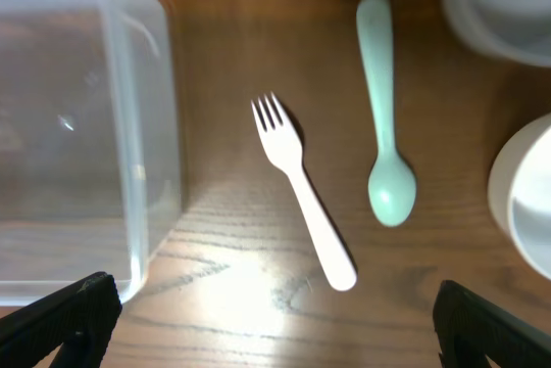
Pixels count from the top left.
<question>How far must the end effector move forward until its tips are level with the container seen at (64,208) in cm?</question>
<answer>15.8</answer>
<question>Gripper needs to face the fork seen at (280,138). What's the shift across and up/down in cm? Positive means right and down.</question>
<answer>[0.5, -0.3]</answer>
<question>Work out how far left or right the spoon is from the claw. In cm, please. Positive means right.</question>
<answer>8.4</answer>
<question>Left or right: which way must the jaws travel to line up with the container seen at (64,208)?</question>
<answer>left</answer>
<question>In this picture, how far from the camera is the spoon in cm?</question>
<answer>23.5</answer>
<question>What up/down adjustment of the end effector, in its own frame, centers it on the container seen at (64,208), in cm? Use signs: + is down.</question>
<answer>5.6</answer>
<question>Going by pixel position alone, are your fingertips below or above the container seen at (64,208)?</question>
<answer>below</answer>
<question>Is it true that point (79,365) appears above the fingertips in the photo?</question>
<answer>no</answer>
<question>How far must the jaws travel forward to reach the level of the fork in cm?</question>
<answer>15.2</answer>
